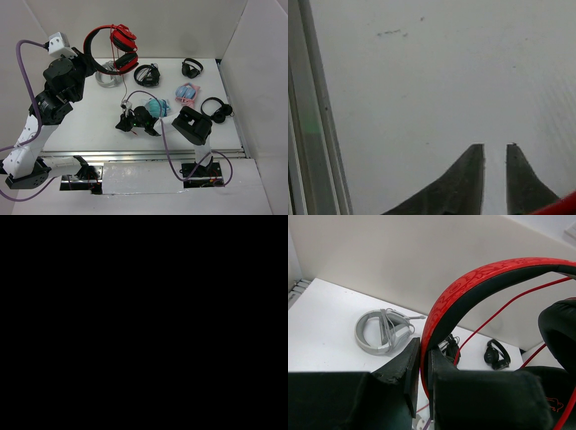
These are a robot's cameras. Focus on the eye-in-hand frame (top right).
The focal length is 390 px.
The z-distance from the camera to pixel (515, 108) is 7.8 inches.
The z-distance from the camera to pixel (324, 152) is 11.4 inches.
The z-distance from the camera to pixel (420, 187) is 8.7 inches.
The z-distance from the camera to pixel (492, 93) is 8.2 inches.
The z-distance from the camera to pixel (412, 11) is 10.5 inches.
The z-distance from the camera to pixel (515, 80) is 8.0 inches.
